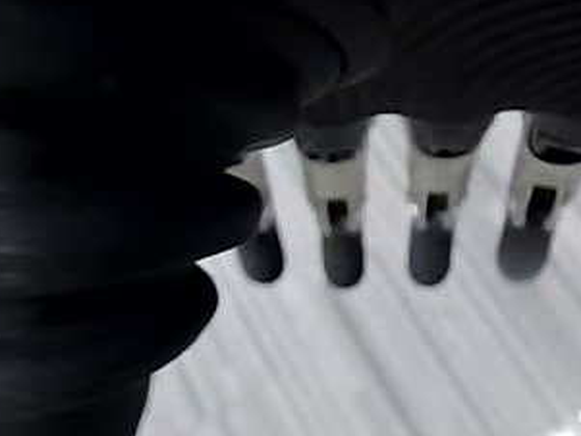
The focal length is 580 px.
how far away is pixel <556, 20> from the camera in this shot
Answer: About 0.073 m from the camera.
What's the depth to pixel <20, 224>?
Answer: Close to 0.049 m.
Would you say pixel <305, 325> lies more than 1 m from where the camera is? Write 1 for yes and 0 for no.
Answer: 0
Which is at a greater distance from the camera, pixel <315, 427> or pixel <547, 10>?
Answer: That would be pixel <315, 427>.
